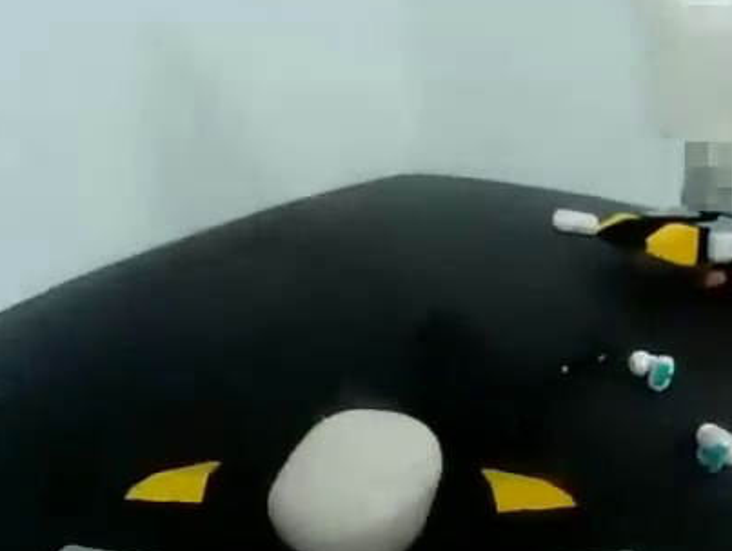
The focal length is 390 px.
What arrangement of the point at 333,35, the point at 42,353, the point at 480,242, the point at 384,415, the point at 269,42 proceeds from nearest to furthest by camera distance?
the point at 384,415 → the point at 42,353 → the point at 480,242 → the point at 269,42 → the point at 333,35

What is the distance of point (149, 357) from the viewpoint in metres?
0.20

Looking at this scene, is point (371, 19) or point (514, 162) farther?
point (514, 162)

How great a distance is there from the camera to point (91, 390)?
0.548ft

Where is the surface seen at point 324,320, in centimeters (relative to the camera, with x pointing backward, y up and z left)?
(-23.7, -2.8, 2.6)

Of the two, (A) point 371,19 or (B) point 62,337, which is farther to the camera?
(A) point 371,19

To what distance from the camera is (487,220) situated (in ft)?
1.45

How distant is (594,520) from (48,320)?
1.265 ft

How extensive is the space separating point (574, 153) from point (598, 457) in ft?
2.18

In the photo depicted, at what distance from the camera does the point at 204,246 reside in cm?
40.1

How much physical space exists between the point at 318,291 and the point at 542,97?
0.62 metres

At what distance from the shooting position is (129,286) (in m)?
0.30

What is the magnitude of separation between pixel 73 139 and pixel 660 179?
0.89 metres

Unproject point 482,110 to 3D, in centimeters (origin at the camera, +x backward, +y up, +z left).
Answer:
(-70.4, 33.5, -23.6)

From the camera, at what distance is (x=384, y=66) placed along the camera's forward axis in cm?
68.2

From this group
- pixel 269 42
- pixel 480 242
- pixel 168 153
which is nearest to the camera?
pixel 480 242

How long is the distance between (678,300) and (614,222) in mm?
89

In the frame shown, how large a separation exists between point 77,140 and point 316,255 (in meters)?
0.30

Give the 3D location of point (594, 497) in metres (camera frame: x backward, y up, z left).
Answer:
(-0.104, -0.079, -0.085)

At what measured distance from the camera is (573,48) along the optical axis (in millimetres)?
549

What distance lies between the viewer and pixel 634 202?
1.916 feet

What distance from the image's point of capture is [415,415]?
156mm

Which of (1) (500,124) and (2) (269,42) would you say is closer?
(2) (269,42)
